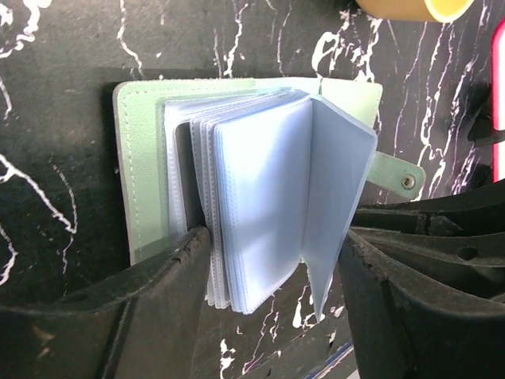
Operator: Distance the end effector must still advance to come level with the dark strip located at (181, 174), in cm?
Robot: 0.8 cm
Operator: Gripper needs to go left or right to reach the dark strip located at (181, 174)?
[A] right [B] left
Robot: B
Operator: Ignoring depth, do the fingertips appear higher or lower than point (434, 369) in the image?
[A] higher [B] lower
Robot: A
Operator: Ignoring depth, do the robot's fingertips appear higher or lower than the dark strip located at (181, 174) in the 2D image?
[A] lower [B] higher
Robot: A
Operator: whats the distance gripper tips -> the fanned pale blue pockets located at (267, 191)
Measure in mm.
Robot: 19 mm
